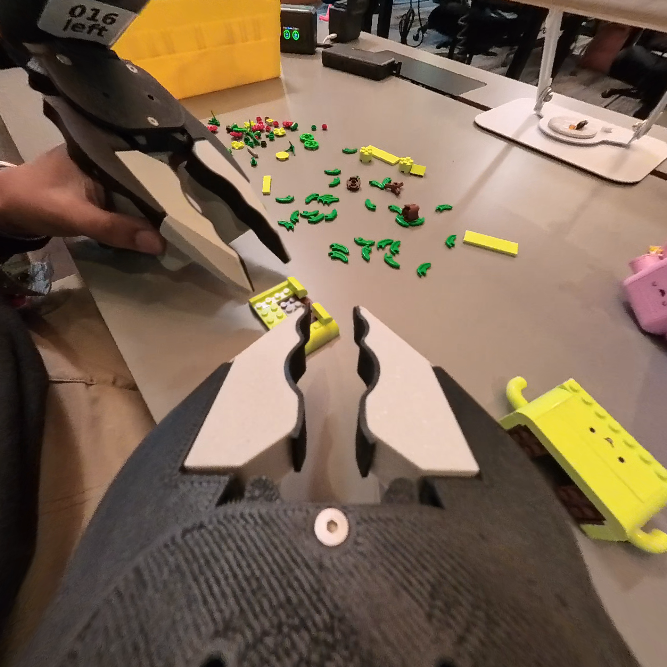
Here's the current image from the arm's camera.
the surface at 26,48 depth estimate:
14 cm.
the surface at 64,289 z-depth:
26 cm.
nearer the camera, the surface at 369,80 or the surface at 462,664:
The surface at 462,664.
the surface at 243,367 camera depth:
9 cm.
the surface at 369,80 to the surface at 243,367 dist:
63 cm.
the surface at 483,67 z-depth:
257 cm.
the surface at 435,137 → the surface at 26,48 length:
41 cm.
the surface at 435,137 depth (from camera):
39 cm.
